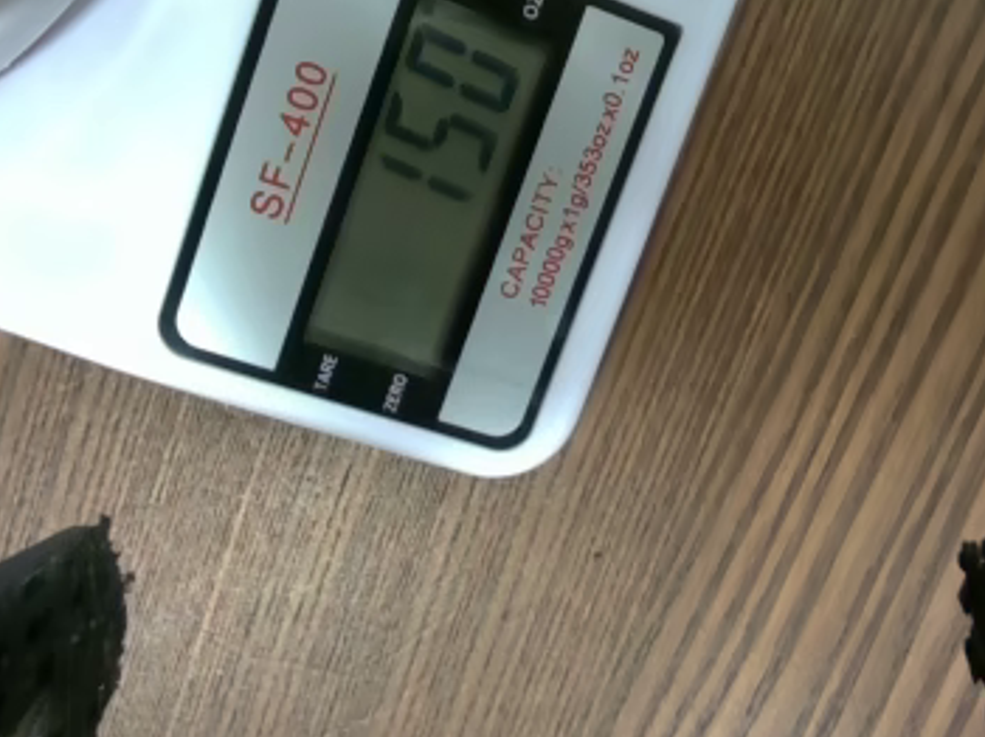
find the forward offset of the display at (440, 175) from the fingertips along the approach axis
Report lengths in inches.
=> Approx. 2.0 inches.
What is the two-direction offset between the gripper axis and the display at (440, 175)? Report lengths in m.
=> It's 0.017 meters left and 0.026 meters up in the gripper's frame.
